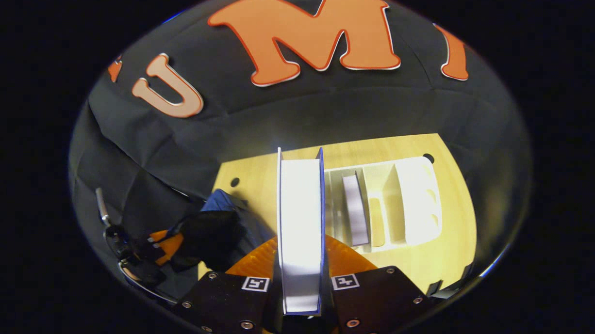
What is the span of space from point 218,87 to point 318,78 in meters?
0.260

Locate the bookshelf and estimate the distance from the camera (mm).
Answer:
[410, 207], 283 mm

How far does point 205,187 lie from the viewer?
2.570ft

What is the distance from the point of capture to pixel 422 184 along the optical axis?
0.291 metres

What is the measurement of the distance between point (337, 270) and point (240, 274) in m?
0.059

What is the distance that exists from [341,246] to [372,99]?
1.423 ft

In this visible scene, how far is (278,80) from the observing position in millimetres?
327

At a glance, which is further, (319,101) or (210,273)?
(319,101)

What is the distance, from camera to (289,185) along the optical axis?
120 mm

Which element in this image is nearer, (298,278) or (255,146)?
(298,278)

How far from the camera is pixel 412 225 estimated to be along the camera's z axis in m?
0.266

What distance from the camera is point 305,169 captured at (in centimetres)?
12.4

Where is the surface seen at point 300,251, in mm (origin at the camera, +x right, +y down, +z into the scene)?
(3, 71, 101)

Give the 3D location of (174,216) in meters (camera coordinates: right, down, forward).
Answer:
(-0.903, 0.407, 0.824)

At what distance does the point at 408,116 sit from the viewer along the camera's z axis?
16.42 inches

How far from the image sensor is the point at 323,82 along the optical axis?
33.4 centimetres

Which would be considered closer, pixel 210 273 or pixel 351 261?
pixel 210 273

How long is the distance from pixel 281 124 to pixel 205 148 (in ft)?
1.306
